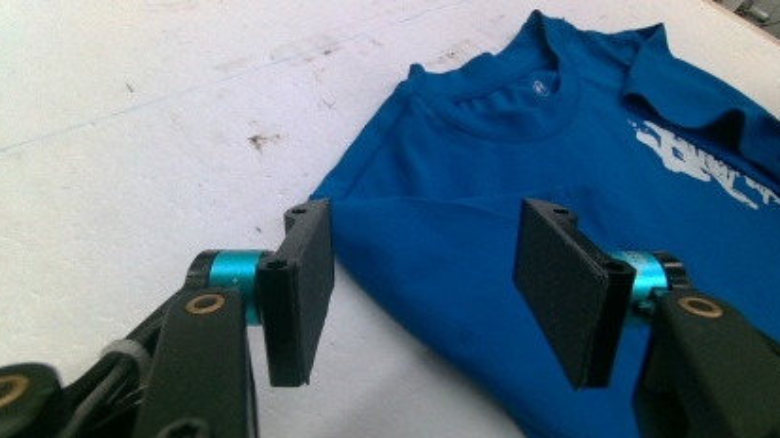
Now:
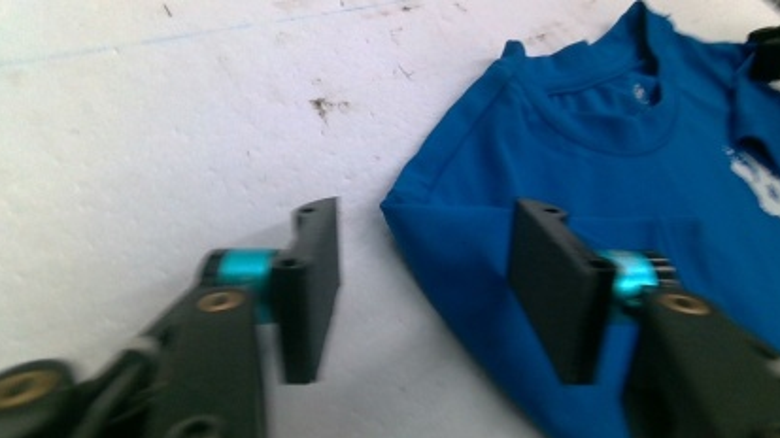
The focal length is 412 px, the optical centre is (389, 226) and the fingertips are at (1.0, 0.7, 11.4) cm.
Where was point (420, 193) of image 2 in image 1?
[337, 196]
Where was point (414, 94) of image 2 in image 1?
[336, 120]
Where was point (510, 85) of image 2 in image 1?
[412, 100]
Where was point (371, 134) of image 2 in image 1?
[299, 157]
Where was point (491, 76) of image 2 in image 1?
[397, 95]
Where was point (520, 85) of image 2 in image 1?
[421, 99]
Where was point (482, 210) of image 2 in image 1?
[392, 200]
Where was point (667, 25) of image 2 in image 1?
[567, 25]
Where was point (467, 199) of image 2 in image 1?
[380, 194]
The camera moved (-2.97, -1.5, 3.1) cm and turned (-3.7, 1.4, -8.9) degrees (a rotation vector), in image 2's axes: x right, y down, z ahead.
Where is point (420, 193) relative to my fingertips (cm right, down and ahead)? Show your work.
Same point in image 1: (337, 196)
Lens distortion: small
Without the rotation = (337, 196) rotated by (3.7, -1.4, 8.9) degrees = (334, 160)
Disparity in x = 334 - 420 = -86 px
Pixels from centre = 334 - 389 = -55 px
Depth = (focal length × move right - pixels from centre × move ahead) / disparity = (412 × (-2.97) - (-55) × 3.1) / (-86) = (-1223.64 - (-170.5)) / (-86) = -1053.14 / (-86) = 12.2 cm
Right of the camera = (x - centre x) × depth / focal length = (420 - 389) × 12.2 / 412 = 0.9 cm
Down from the camera = (y - centre y) × depth / focal length = (193 - 226) × 12.2 / 412 = -1.0 cm
From the fingertips = (right, down, depth) - fingertips = (0.9, -1.0, 12.2) - (1.0, 0.7, 11.4) = (-0.1, -1.7, 0.8) cm
Would the fingertips close on that exact spot? maybe
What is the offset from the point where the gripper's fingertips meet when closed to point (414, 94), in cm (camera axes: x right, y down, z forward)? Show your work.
Same point in image 1: (336, 120)
Lens distortion: small
Without the rotation = (336, 120) rotated by (3.7, -1.4, 8.9) degrees = (344, 83)
Disparity in x = 344 - 414 = -70 px
Pixels from centre = 344 - 389 = -45 px
Depth = (focal length × move right - pixels from centre × move ahead) / disparity = (412 × (-2.97) - (-45) × 3.1) / (-70) = (-1223.64 - (-139.5)) / (-70) = -1084.14 / (-70) = 15.5 cm
Right of the camera = (x - centre x) × depth / focal length = (414 - 389) × 15.5 / 412 = 0.9 cm
Down from the camera = (y - centre y) × depth / focal length = (94 - 226) × 15.5 / 412 = -5.0 cm
From the fingertips = (right, down, depth) - fingertips = (0.9, -5.0, 15.5) - (1.0, 0.7, 11.4) = (-0.1, -5.7, 4.1) cm
Would the fingertips close on that exact spot? no
